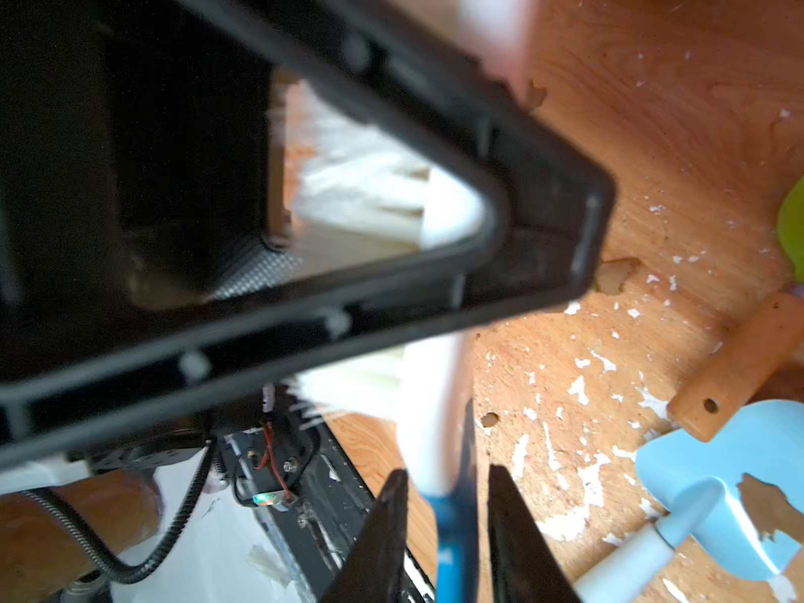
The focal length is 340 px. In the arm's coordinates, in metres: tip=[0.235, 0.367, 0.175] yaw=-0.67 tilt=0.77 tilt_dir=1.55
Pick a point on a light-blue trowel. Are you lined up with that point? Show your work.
Light-blue trowel: at (750, 459)
Where the gripper would land if lowered straight down: (451, 486)
Offset right in the picture ≈ 0.092 m
Offset up in the picture ≈ -0.018 m (measured in the arm's xy plane; from this camera angle, the point appears above the landing spot)
Picture right, in the arm's axes = (cos(yaw), sin(yaw)) = (cos(-0.67), sin(-0.67)) = (0.784, -0.621)
Picture up, in the arm's axes = (-sin(yaw), cos(yaw)) = (0.621, 0.784)
Move = offset right × picture right + offset up × picture up = 0.092 × (0.784, -0.621) + (-0.018) × (0.621, 0.784) = (0.061, -0.071) m
Target = tip + move = (0.235, 0.367) + (0.061, -0.071) = (0.296, 0.296) m
Distance to move = √(0.061² + (-0.071)²) = 0.094 m
Lined up (within 0.02 m)? 0.094 ≥ 0.02, so no
